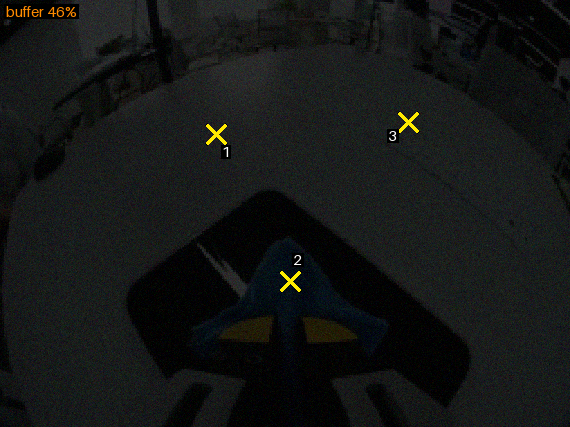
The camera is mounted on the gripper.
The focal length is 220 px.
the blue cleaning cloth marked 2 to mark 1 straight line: 22.6 cm
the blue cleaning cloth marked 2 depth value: 12.6 cm
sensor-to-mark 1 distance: 27.3 cm
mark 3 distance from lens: 31.2 cm
